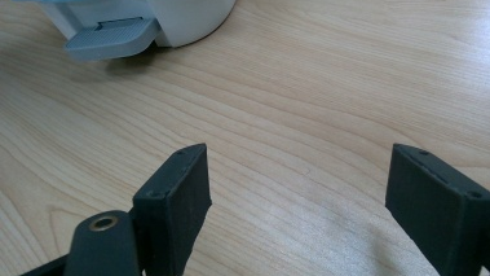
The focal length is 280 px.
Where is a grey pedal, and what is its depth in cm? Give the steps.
Location: (119, 39)
Edge pixels: (66, 45), (157, 34)
Span in the image = sqrt((157 - 66)^2 + (45 - 34)^2) = 92 px
True span ≈ 6.9 cm
Distance = focal length * true span / span in the image = 280 * 6.9 / 92 = 21.0 cm
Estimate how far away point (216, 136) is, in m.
0.17
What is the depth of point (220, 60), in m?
0.22
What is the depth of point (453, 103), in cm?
16.1
